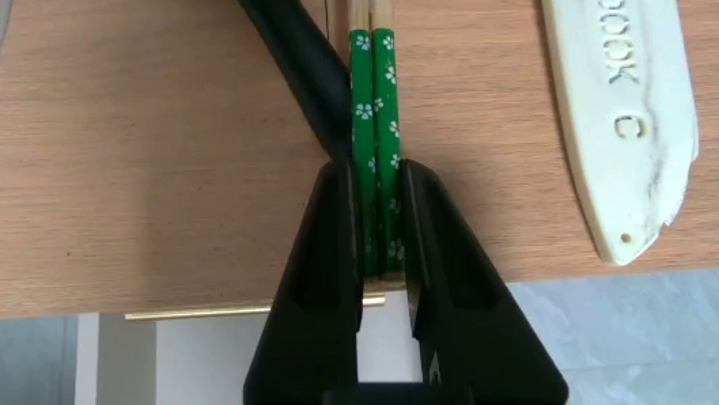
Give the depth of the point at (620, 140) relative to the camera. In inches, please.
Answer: 6.2
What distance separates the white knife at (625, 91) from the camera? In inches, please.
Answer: 6.3
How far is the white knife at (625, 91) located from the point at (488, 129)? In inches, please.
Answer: 2.0
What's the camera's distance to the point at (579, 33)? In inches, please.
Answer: 6.4
